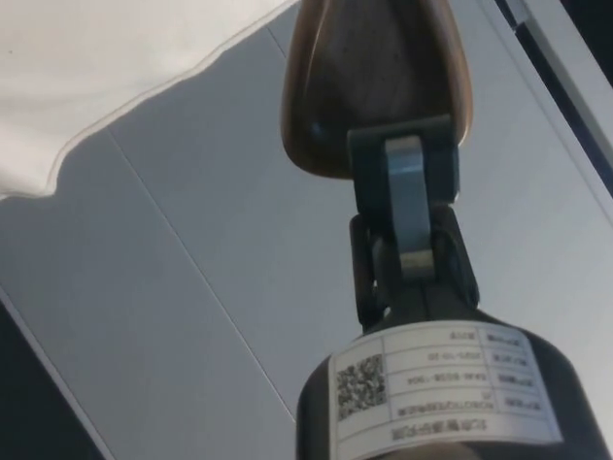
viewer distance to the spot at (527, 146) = 108.3 centimetres
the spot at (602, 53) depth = 147.0 centimetres
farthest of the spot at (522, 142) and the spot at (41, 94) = The spot at (522, 142)
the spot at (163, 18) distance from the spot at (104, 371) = 68.6 centimetres
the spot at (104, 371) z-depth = 97.4 centimetres
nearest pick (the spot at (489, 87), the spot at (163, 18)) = The spot at (163, 18)
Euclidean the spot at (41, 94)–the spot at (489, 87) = 83.0 centimetres
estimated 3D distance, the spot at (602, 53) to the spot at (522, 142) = 58.3 centimetres
